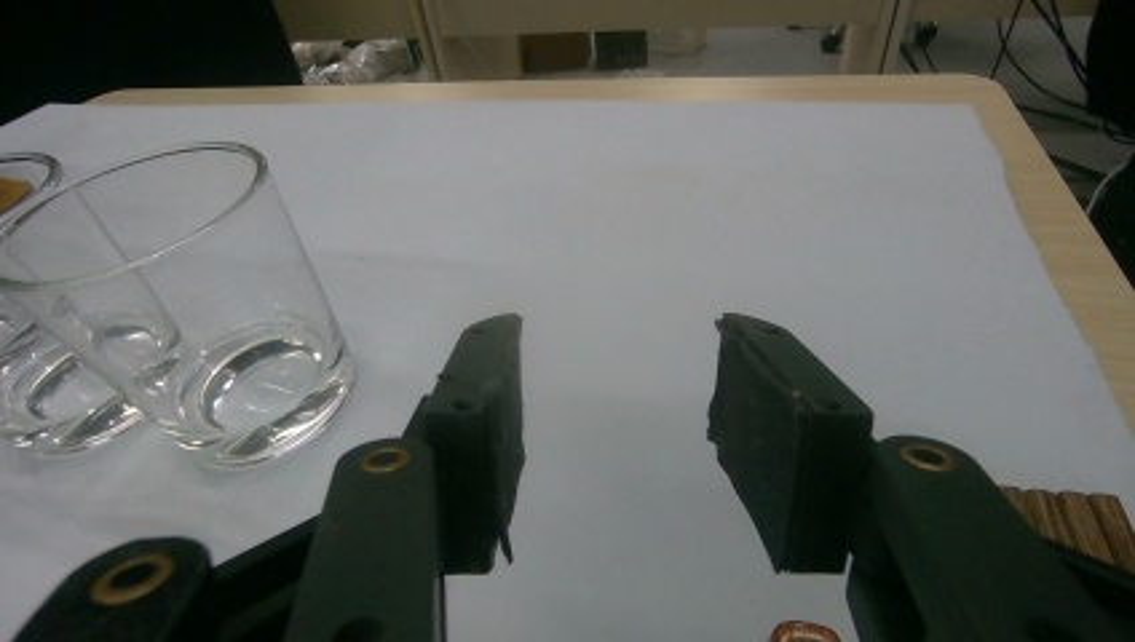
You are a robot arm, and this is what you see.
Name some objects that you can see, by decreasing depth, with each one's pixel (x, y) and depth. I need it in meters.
clear plastic bag: [325, 62]; 2.474 m
white paper sheet: [890, 239]; 0.243 m
clear drinking glass: [52, 402]; 0.219 m
clear drinking glass: [180, 276]; 0.144 m
brown wooden coaster: [1088, 522]; 0.142 m

